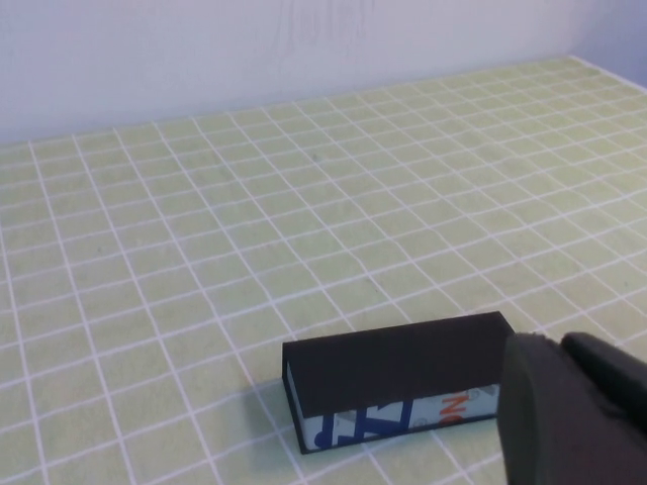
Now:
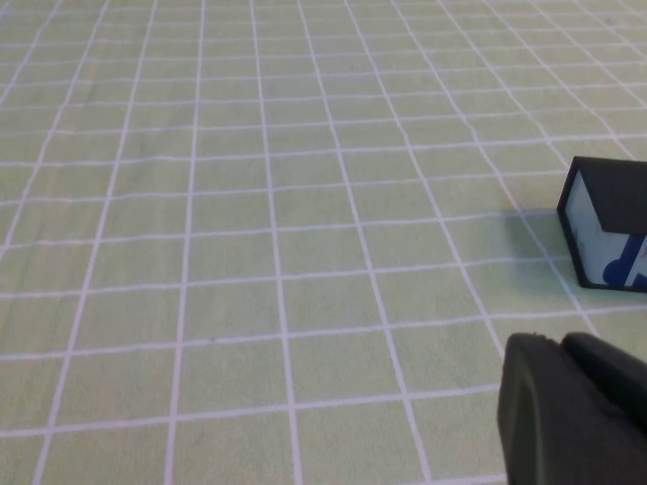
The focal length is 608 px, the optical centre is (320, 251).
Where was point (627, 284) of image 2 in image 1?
[333, 443]
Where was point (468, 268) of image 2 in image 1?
[216, 461]
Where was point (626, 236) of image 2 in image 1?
[321, 417]
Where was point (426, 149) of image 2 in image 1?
[174, 335]
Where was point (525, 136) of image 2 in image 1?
[255, 303]
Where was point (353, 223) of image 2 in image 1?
[115, 439]
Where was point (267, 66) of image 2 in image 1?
[15, 264]
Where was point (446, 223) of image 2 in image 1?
[196, 416]
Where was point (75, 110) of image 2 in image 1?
out of view
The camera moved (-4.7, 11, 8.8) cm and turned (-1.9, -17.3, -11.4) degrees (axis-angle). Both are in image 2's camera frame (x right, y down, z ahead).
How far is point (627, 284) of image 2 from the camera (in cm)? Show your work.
In image 1: (333, 443)
Lens distortion: small
Corrected for the turn = (333, 443) rotated by (1.9, 17.3, 11.4) degrees = (483, 446)
Disparity in y = 446 - 284 = 162 px
Pixels from centre = 446 - 251 = 195 px
Depth = (focal length * move down - pixels from centre * move ahead) / disparity = (608 * 11 - 195 * 8.8) / 162 = (6688 - 1716) / 162 = 4972 / 162 = 30.7 cm
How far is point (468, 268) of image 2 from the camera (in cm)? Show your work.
In image 1: (216, 461)
Lens distortion: small
Corrected for the turn = (216, 461) rotated by (1.9, 17.3, 11.4) degrees = (363, 430)
Disparity in y = 430 - 268 = 162 px
Pixels from centre = 430 - 251 = 179 px
Depth = (focal length * move down - pixels from centre * move ahead) / disparity = (608 * 11 - 179 * 8.8) / 162 = (6688 - 1575.2) / 162 = 5112.8 / 162 = 31.6 cm
